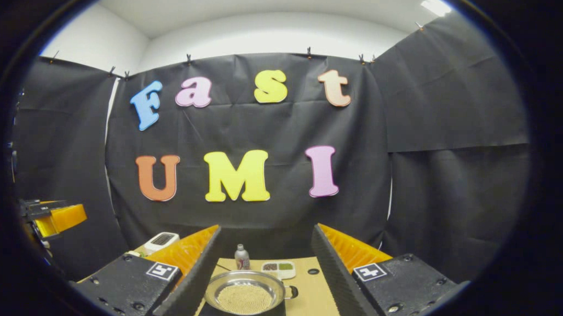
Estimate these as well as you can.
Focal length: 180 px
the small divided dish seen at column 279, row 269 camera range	70.4 centimeters
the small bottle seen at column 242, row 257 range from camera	63.8 centimeters
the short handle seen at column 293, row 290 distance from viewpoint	49.8 centimeters
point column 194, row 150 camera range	93.0 centimeters
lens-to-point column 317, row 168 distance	96.0 centimeters
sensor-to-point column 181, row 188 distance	87.9 centimeters
